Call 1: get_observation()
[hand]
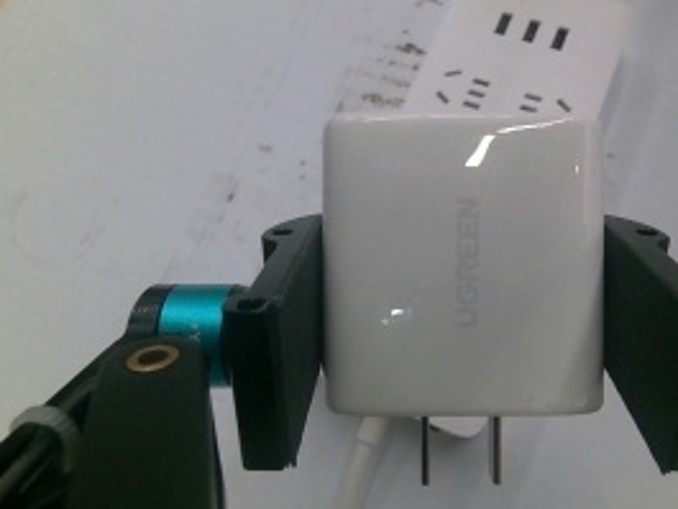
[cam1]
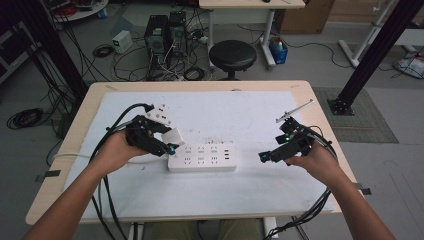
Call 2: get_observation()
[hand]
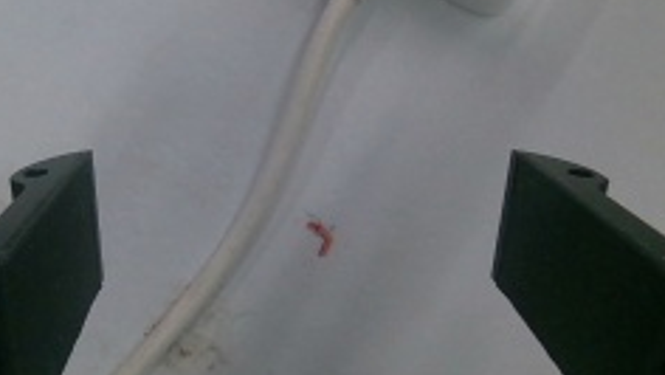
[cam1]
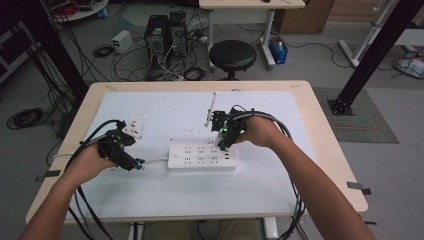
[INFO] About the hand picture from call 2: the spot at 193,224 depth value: 0.188 metres
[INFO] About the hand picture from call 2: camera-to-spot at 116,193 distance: 0.189 metres
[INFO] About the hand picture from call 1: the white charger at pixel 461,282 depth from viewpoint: 0.091 metres
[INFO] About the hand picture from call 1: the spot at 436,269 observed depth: 0.091 metres
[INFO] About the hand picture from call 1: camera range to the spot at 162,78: 0.334 metres
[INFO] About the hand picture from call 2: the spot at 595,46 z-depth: 0.192 metres
